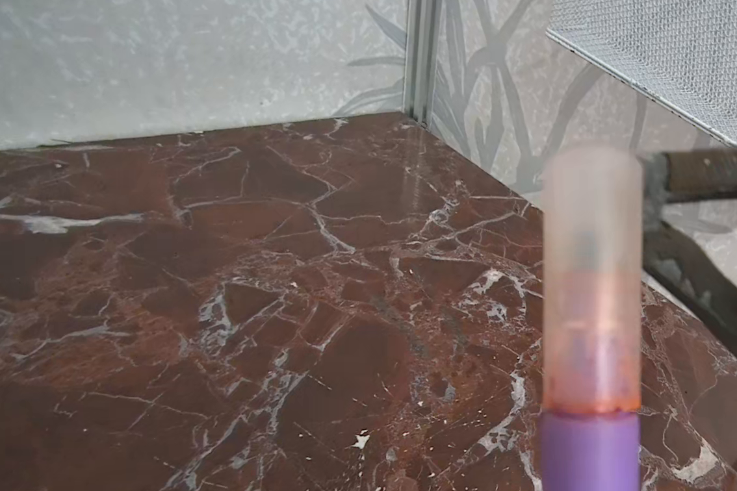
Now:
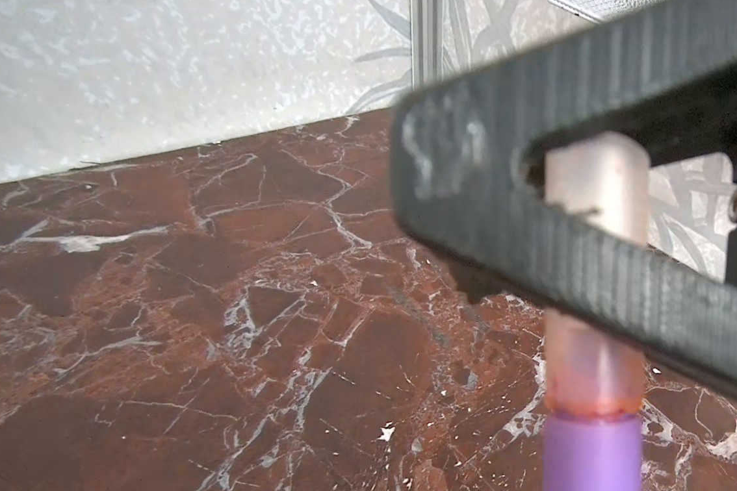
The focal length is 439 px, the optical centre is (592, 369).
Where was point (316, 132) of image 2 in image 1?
[303, 131]
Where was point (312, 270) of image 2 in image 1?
[293, 271]
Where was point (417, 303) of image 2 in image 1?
[398, 312]
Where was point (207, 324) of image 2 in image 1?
[180, 318]
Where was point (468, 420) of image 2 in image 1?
[443, 432]
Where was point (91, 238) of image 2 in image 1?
[59, 219]
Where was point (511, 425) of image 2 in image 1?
[485, 439]
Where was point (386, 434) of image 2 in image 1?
[360, 442]
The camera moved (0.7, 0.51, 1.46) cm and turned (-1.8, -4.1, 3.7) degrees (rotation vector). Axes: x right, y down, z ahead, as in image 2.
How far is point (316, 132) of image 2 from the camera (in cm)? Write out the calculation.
In image 1: (303, 131)
Lens distortion: small, but non-square pixels can throw off triangulation
Estimated depth ≈ 54.2 cm
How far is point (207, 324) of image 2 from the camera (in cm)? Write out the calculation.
In image 1: (180, 318)
Lens distortion: small
Corrected for the turn = (180, 318) rotated by (1.8, 4.1, -3.7) degrees = (232, 332)
Disparity in x = 232 - 207 = 25 px
Pixels from centre = 232 - 592 = -360 px
Depth = (focal length × move right - pixels from centre × move ahead) / disparity = (439 × 0.7 - (-360) × 1.46) / 25 = (307.3 - (-525.6)) / 25 = 832.9 / 25 = 33.3 cm
